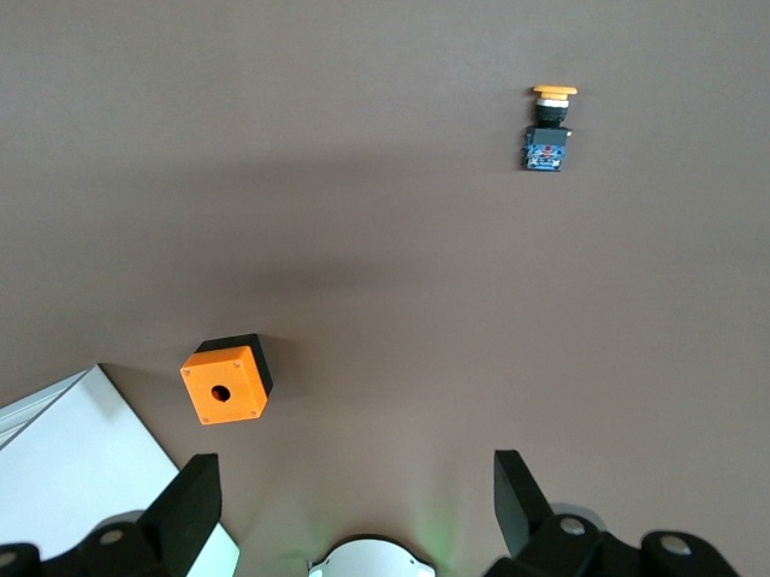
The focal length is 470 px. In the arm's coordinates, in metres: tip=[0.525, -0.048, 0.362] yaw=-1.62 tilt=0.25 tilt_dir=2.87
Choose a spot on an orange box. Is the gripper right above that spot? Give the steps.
Orange box: pixel (225, 375)
Spot straight below the gripper: (393, 226)
Error right in the picture ~ -0.182 m
Error up in the picture ~ -0.152 m
Picture right, in the arm's axes = (cos(yaw), sin(yaw)) = (cos(-1.62), sin(-1.62)) = (-0.049, -0.999)
Picture up, in the arm's axes = (-sin(yaw), cos(yaw)) = (0.999, -0.049)
Move = error right * picture right + error up * picture up = -0.182 * (-0.049, -0.999) + (-0.152) * (0.999, -0.049) = (-0.143, 0.189) m
Goal = tip + move = (0.525, -0.048) + (-0.143, 0.189) = (0.382, 0.141) m
Length of the move = sqrt((-0.143)**2 + 0.189**2) = 0.237 m
Lined up (within 0.02 m)? 0.237 >= 0.02, so no
